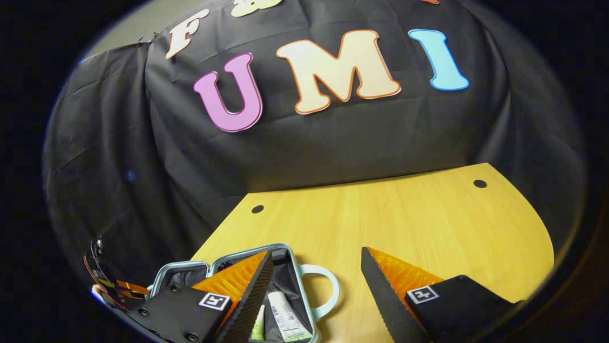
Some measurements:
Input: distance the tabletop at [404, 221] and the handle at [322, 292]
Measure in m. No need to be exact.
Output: The distance is about 0.31 m.
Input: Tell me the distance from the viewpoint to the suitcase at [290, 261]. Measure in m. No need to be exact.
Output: 0.36 m, roughly.
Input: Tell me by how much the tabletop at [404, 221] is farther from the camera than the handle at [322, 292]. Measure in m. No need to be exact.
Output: Just about 0.13 m.
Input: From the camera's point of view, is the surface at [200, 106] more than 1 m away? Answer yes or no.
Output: no
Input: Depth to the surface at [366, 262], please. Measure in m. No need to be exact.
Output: Roughly 0.13 m from the viewpoint.
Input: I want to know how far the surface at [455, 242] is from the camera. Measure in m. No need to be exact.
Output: That's 0.30 m.
